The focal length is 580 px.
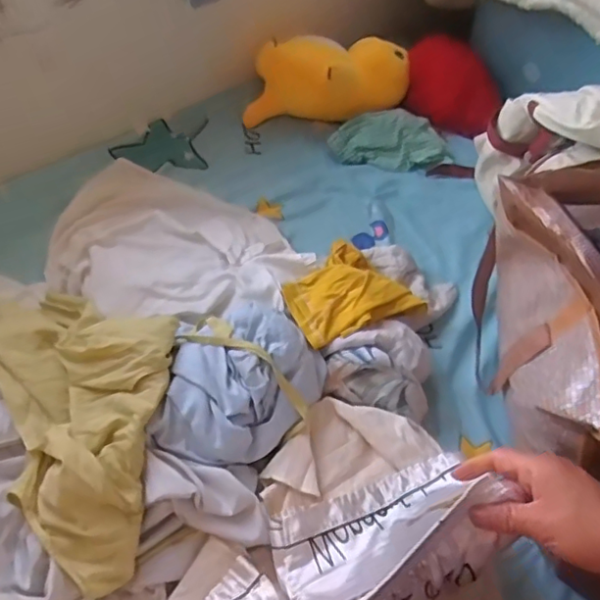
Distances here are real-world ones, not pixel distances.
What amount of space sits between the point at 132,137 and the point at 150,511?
81.2 cm

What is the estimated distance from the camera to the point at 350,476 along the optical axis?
772 mm

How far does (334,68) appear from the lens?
1.21m

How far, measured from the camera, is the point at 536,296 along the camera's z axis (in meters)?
0.72

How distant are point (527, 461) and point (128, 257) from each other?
772 millimetres

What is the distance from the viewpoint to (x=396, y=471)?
0.76m

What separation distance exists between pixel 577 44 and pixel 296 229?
641 mm

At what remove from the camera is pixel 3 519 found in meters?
0.73

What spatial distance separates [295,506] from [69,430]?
300 millimetres

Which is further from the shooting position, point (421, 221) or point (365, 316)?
point (421, 221)

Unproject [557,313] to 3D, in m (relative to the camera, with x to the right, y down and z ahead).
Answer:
(0.298, 0.015, 0.674)

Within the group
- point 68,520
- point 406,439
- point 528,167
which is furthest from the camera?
point 528,167

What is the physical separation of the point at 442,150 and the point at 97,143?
0.70m

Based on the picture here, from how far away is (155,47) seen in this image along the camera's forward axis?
1210 millimetres

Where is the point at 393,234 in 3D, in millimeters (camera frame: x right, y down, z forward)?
(176, -122, 1094)

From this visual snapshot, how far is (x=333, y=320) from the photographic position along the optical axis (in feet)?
2.80

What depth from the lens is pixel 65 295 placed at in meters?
0.98

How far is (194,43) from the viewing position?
1.26 m

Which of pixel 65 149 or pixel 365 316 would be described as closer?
pixel 365 316

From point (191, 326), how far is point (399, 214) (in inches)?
18.57

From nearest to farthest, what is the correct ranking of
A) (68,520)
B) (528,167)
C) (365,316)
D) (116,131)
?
(68,520) < (365,316) < (528,167) < (116,131)

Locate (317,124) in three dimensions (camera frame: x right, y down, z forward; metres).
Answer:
(0.038, -0.386, 1.280)
